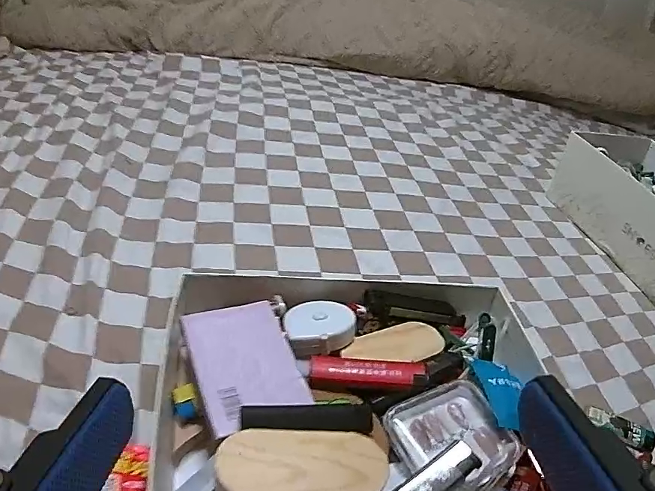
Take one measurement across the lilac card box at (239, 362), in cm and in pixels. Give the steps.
Physical span ~ 6.5 cm
Opposite edges: (194, 380), (289, 344)
Span in the image = sqrt((289 - 194)**2 + (380 - 344)**2) = 102 px
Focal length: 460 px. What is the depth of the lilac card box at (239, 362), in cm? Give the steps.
Distance = focal length * physical span / span in the image = 460 * 6.5 / 102 = 29.3 cm
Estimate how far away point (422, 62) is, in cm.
94.2
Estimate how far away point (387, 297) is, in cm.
35.8
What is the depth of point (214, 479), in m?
0.208
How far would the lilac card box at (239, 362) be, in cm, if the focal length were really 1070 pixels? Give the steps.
Distance = focal length * physical span / span in the image = 1070 * 6.5 / 102 = 68.2 cm
